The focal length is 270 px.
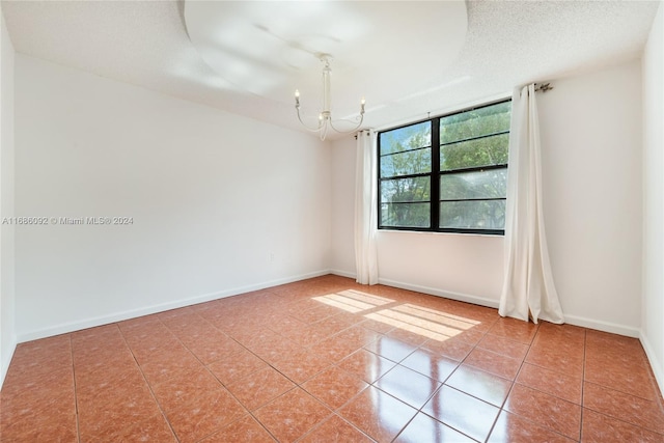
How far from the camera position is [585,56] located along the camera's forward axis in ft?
7.99

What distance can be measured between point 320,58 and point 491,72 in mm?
1807

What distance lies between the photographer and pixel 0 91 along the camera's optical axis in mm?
1959

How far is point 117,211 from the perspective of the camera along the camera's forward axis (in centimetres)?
297

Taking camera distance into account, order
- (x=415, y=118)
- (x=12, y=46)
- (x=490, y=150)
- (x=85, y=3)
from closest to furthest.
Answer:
1. (x=85, y=3)
2. (x=12, y=46)
3. (x=490, y=150)
4. (x=415, y=118)

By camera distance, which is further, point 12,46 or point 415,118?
point 415,118

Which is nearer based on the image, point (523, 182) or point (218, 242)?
point (523, 182)

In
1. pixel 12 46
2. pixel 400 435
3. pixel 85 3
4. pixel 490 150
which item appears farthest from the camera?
pixel 490 150

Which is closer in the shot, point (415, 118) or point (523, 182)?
point (523, 182)

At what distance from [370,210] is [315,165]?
1377 mm

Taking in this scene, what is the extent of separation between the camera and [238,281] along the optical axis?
156 inches

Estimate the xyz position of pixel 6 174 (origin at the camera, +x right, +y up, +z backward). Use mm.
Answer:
(-2618, 376, -2170)

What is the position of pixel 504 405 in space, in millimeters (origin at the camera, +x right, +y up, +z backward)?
(1060, -1127, -1654)

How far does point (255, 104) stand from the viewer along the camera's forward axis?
11.5 feet

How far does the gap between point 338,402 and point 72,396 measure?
5.70ft

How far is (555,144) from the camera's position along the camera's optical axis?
2893 mm

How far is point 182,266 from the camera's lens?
343 centimetres

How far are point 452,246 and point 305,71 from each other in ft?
9.26

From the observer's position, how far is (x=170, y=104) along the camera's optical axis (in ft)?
10.9

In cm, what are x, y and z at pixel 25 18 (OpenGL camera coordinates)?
(-227, 150, -200)

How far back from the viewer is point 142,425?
151cm

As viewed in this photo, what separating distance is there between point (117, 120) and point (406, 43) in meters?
3.06

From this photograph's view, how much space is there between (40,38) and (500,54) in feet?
12.9
